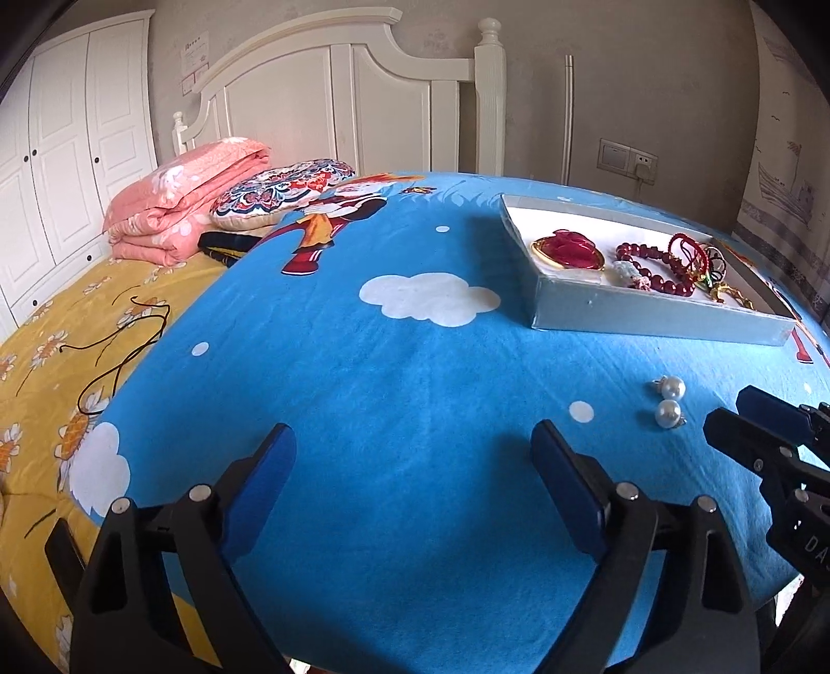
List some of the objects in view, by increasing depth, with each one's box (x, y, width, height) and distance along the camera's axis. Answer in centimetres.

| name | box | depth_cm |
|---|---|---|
| pearl earring | [655, 399, 31, 30] | 11.0 |
| pearl earring | [653, 375, 33, 26] | 12.1 |
| shallow gray box | [501, 195, 294, 151] | 15.8 |
| red bead bracelet | [616, 243, 79, 54] | 23.2 |
| colorful patterned pillow | [210, 159, 145, 72] | 56.9 |
| white wall socket | [598, 139, 60, 46] | 62.2 |
| pink folded quilt | [103, 138, 167, 127] | 66.2 |
| white wooden headboard | [173, 7, 333, 168] | 72.8 |

